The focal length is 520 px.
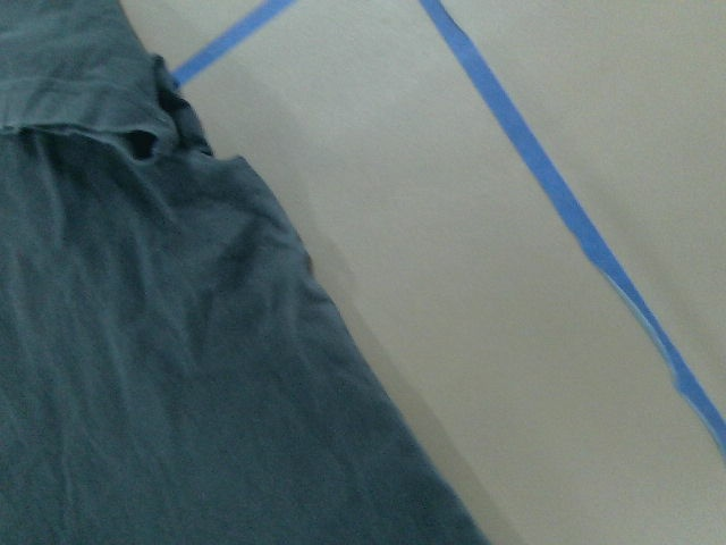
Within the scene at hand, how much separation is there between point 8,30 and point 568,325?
1.052 feet

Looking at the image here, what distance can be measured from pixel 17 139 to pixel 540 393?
30.7 centimetres

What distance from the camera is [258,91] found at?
26.5cm

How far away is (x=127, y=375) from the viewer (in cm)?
26.9

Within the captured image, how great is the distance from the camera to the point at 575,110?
0.231 meters

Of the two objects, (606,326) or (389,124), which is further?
(389,124)

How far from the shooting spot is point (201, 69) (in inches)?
10.69

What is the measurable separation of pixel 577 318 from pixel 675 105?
0.100m

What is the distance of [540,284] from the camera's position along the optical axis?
0.764 ft

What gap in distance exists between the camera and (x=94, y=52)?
255 millimetres

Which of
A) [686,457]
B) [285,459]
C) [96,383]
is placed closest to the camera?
[686,457]

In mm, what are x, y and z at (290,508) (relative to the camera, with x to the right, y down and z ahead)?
(-35, 113, 251)

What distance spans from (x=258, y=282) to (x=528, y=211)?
0.131m

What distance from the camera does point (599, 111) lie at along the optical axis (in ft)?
0.752

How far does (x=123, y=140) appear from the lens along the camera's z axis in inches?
9.70

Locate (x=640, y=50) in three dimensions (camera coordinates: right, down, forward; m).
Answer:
(0.119, -0.095, 0.227)

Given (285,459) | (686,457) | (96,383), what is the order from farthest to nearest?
(96,383) → (285,459) → (686,457)

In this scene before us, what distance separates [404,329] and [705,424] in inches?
5.14

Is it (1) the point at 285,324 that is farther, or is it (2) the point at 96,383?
(2) the point at 96,383

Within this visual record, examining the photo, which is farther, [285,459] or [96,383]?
[96,383]

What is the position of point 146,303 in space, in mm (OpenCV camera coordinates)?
(-113, 17, 273)

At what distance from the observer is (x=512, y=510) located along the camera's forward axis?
0.760ft

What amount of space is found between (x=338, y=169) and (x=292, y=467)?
14.5 cm
